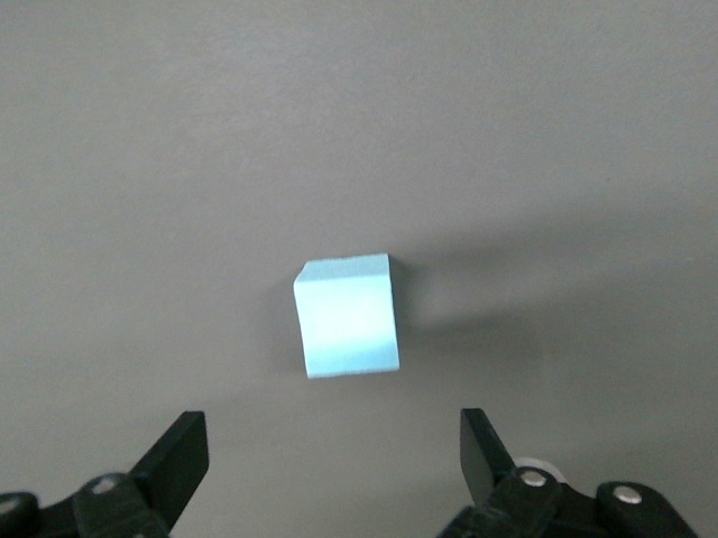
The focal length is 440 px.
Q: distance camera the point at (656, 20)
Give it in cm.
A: About 27.0 cm.
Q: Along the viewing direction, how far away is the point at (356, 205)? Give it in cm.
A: That's 30.4 cm.
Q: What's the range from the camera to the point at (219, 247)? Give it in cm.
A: Close to 31.4 cm.
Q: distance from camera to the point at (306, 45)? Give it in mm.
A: About 281 mm from the camera.
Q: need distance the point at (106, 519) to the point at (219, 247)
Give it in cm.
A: That's roughly 23.8 cm.
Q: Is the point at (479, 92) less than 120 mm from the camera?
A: No.
